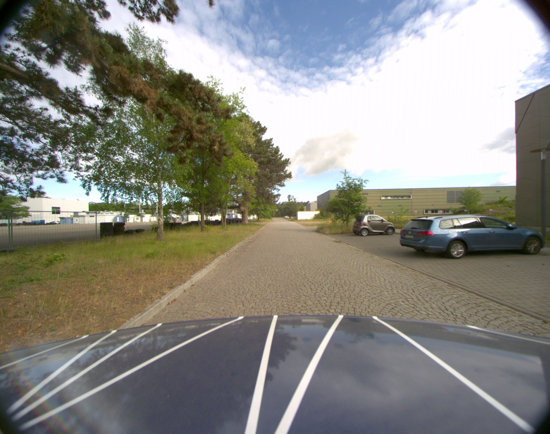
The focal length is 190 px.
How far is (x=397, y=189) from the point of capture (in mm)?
68541

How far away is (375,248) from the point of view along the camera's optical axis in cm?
991

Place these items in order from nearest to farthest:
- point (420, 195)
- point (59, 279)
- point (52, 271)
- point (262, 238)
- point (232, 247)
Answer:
point (59, 279) < point (52, 271) < point (232, 247) < point (262, 238) < point (420, 195)

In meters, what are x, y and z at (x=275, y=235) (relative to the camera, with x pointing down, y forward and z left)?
(1.41, 17.00, 0.03)

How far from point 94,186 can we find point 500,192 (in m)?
106

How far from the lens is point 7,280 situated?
4311mm

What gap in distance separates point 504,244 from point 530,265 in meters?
0.84

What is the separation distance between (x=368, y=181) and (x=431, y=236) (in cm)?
1150

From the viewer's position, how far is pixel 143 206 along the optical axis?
1176 cm

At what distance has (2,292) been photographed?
3.46m

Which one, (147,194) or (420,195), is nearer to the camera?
(147,194)

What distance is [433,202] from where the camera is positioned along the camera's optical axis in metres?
68.4

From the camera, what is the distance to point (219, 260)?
7.25m

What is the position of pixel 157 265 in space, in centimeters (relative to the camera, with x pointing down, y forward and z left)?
(132, 556, 341)

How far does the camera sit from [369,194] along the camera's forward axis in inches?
2704

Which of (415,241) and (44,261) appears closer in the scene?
(44,261)

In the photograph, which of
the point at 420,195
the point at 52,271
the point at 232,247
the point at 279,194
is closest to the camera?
the point at 52,271

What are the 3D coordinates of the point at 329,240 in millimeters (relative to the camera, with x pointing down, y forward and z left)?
(1500, 13483, -3697)

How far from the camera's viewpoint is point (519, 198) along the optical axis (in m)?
15.1

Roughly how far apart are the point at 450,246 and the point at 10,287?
11.3 m

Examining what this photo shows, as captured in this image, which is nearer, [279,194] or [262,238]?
[262,238]

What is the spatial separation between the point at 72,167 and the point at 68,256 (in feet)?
10.8

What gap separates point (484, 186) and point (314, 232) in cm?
8561
